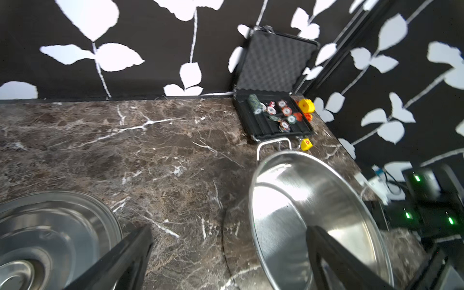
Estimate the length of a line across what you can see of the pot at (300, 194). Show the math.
Actual size ≈ 28.4 cm
Edges: (225, 217), (367, 210)
Size in the image = sqrt((367 - 225)^2 + (217 - 210)^2) = 142 px
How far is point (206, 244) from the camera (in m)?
0.344
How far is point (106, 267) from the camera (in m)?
0.062
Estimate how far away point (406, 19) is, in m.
0.555
